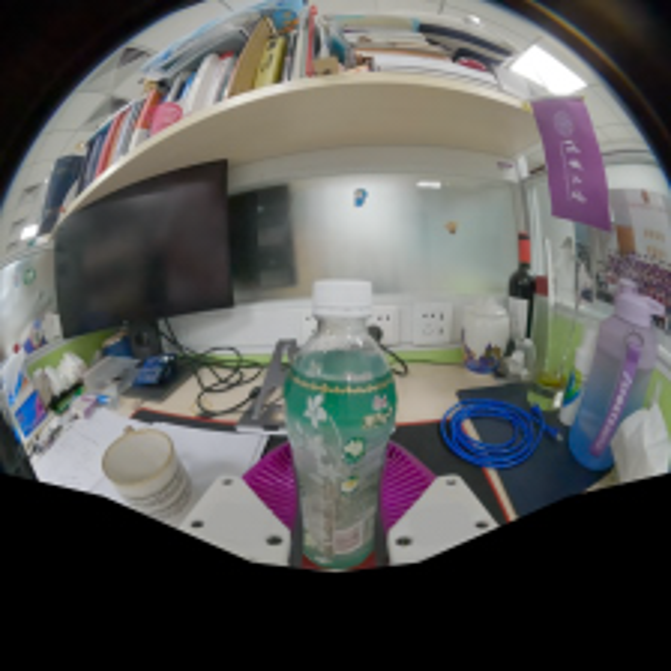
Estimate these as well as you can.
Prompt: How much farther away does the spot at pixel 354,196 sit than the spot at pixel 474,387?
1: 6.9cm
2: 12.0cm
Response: 1

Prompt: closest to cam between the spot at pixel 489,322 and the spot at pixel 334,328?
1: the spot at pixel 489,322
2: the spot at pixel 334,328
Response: 2

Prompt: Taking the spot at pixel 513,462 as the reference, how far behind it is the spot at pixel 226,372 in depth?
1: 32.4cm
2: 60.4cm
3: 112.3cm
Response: 1

